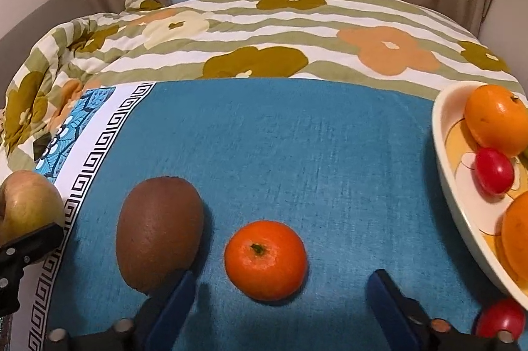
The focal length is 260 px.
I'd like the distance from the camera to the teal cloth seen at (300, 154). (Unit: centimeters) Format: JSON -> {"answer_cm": 16.7}
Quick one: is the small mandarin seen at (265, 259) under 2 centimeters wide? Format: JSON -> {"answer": false}
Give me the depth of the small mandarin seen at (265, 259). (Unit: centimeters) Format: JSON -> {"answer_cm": 10.6}
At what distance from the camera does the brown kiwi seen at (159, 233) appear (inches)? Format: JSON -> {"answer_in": 4.4}
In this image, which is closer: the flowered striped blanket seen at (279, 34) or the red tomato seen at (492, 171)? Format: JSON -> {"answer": "red tomato"}
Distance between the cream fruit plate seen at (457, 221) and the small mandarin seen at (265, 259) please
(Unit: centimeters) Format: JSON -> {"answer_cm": 10.3}
